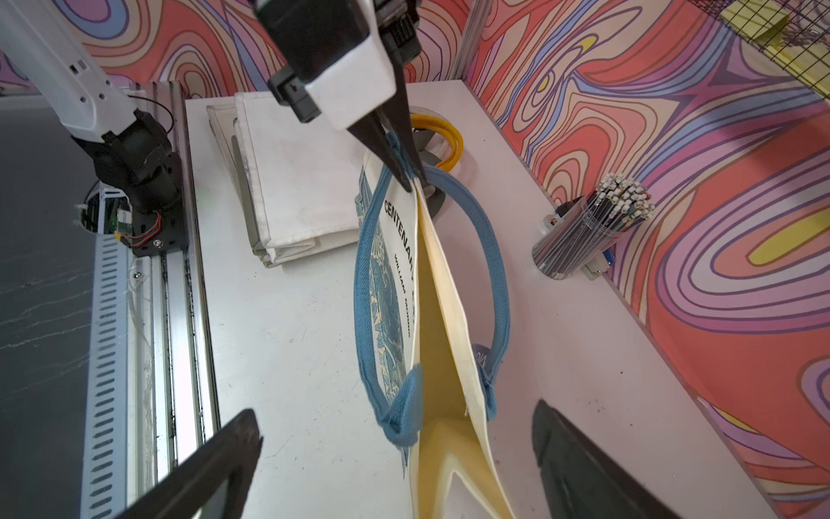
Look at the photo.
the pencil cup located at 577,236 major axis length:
0.137 metres.
